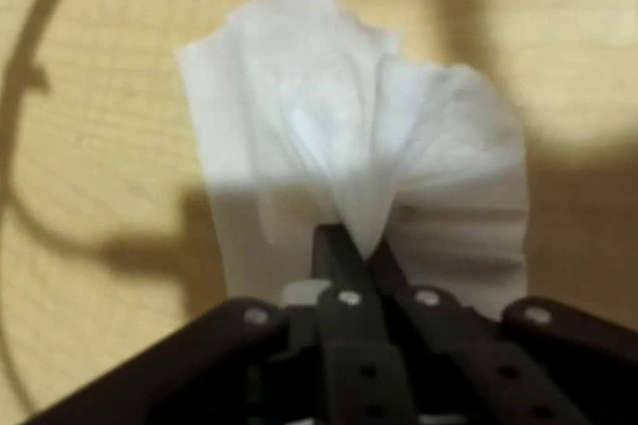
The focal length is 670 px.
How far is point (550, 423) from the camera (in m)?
0.086
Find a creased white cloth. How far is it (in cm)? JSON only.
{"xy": [357, 136], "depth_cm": 14.9}
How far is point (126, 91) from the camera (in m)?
0.210
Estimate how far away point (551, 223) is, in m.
0.152
